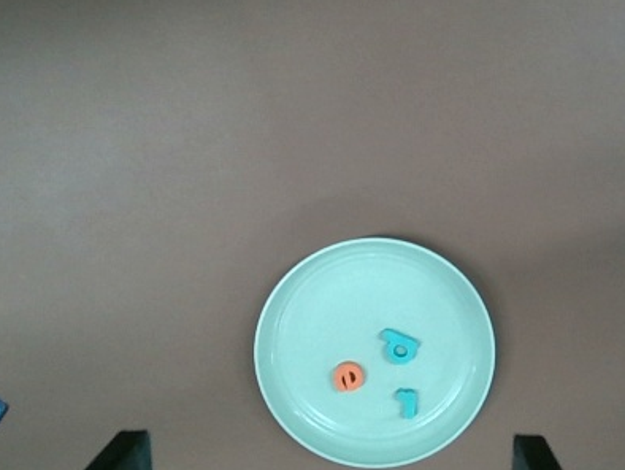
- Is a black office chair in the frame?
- No
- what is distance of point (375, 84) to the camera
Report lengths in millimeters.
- Close to 493 millimetres.
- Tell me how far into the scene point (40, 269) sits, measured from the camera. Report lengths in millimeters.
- 554 millimetres from the camera.
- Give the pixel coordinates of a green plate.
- (327, 316)
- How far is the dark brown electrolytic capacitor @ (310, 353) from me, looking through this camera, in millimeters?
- I can't spot any dark brown electrolytic capacitor.
